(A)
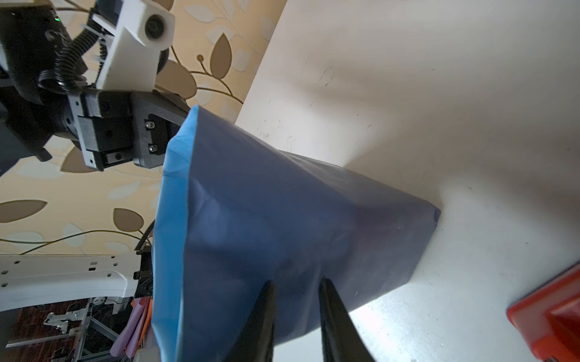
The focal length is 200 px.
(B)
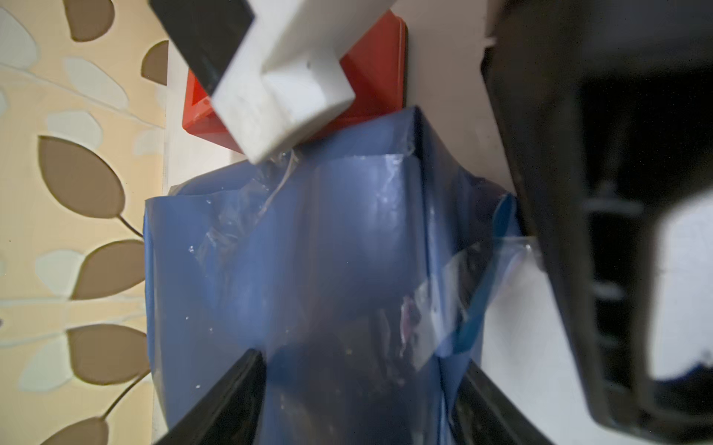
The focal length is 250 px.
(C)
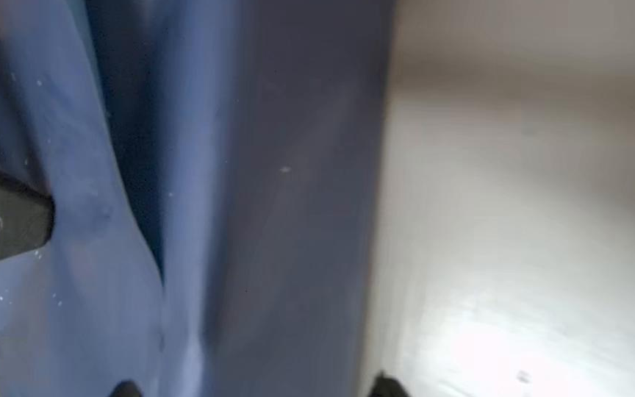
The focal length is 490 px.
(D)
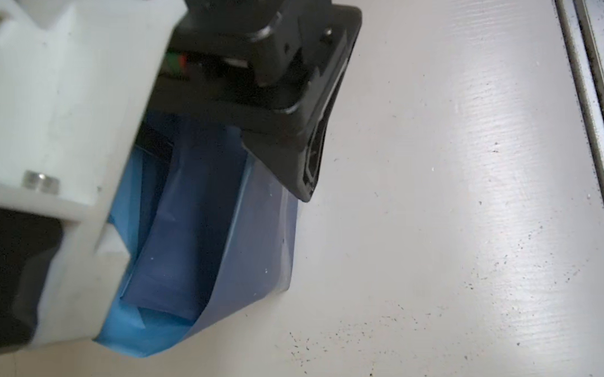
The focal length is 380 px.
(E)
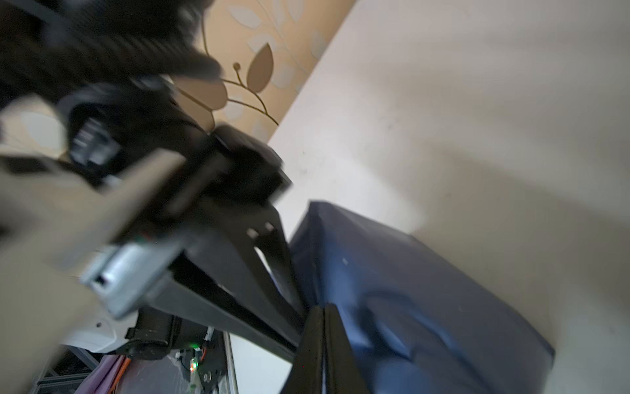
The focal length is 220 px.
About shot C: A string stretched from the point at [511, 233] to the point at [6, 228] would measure 6 in.
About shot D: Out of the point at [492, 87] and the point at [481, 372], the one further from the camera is the point at [492, 87].
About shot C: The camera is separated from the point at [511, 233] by 6 in.
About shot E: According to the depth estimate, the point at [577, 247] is 6 in from the camera.
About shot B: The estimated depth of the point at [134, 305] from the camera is 14 in.
